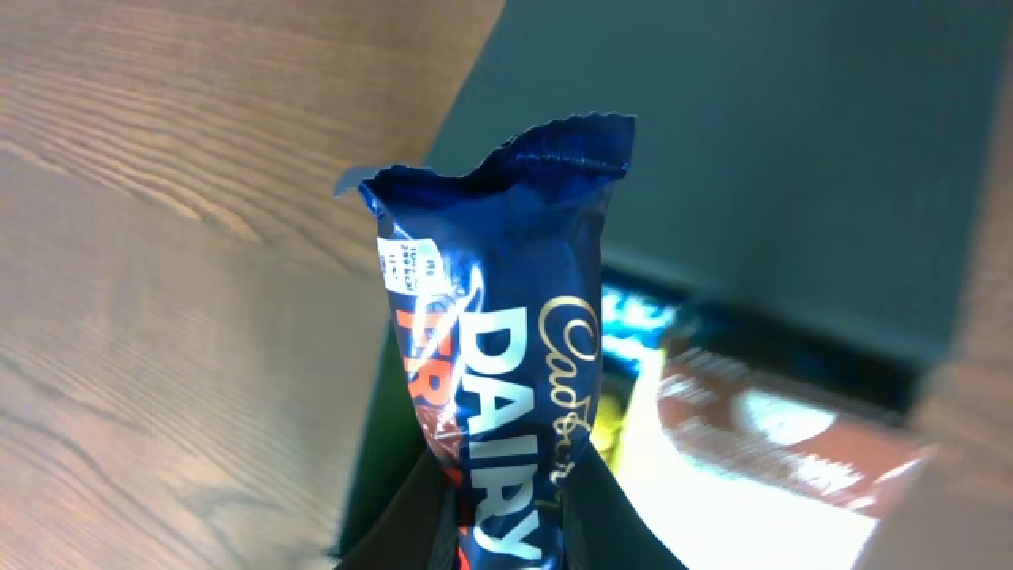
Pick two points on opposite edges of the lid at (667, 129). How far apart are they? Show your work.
True size ≈ 19.9 cm
Edges: (462, 91), (979, 187)
Size in pixels = √((979 − 462)² + (187 − 91)²) = 526 px
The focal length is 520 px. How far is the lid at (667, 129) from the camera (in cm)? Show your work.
Depth = focal length × true size ÷ size in pixels = 520 × 19.9 ÷ 526 = 19.7 cm
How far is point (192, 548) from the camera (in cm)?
40.6
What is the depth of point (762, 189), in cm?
18.7
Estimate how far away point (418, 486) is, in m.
0.074
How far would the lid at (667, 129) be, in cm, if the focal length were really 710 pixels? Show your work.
Depth = focal length × true size ÷ size in pixels = 710 × 19.9 ÷ 526 = 26.9 cm
